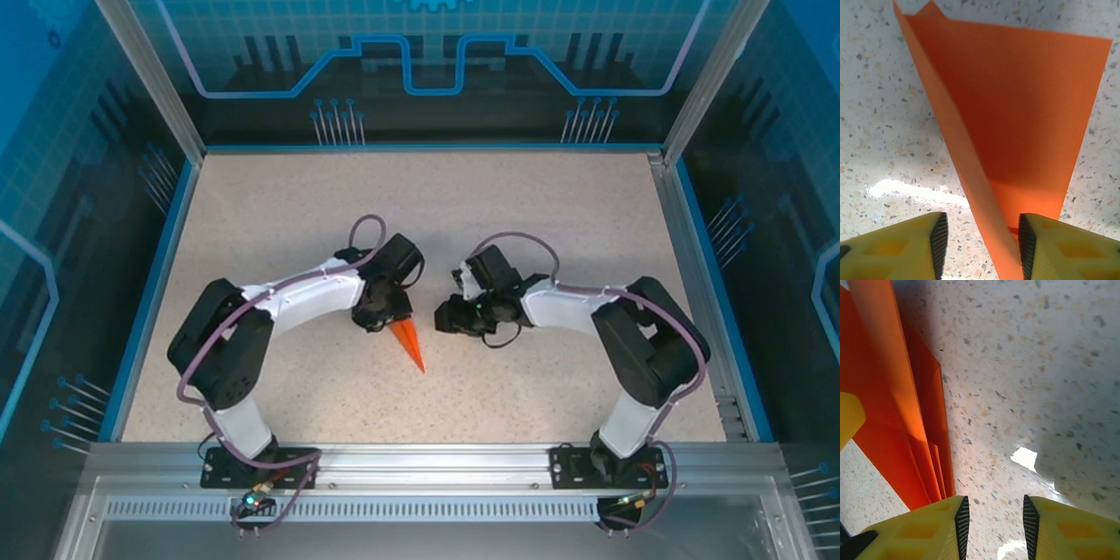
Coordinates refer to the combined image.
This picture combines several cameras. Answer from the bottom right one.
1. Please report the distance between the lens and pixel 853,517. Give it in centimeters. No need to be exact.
about 30 centimeters
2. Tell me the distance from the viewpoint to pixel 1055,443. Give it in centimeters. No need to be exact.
about 10 centimeters
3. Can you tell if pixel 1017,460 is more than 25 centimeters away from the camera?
no
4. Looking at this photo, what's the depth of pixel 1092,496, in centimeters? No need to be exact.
about 9 centimeters
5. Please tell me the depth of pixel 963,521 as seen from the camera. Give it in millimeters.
about 80 millimeters
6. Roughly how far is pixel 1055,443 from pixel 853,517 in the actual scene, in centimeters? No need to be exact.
about 31 centimeters
